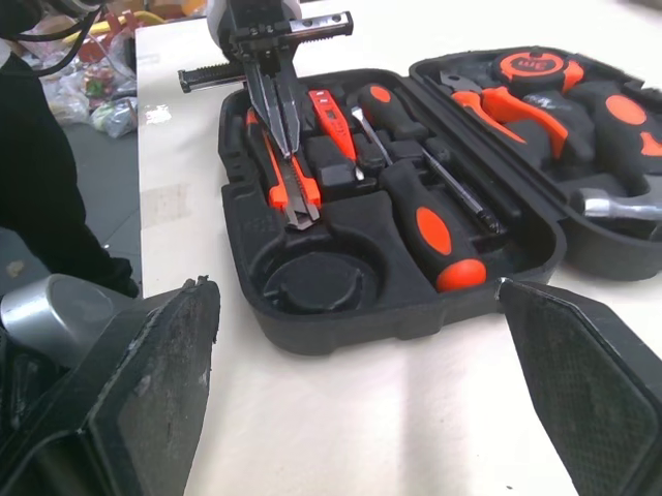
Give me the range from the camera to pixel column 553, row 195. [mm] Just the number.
197
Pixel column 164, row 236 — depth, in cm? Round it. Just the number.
24
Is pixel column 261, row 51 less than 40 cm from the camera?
yes
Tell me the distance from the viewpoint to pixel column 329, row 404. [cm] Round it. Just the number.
15
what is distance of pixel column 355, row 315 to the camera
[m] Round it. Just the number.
0.15
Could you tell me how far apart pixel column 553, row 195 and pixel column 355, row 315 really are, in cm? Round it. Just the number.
12
